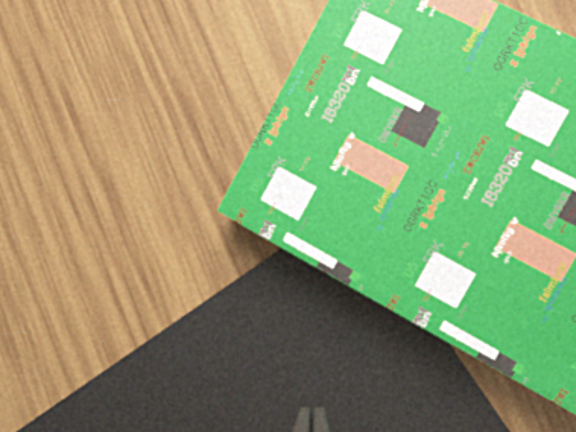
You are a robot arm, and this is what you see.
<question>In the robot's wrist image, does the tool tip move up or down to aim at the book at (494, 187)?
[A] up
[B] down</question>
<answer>A</answer>
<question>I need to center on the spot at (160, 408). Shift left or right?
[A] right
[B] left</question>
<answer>B</answer>
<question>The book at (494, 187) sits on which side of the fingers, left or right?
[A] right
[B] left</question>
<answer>A</answer>
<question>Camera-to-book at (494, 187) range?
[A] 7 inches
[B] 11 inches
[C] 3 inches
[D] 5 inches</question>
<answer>A</answer>
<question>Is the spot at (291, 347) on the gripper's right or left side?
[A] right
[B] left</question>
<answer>B</answer>
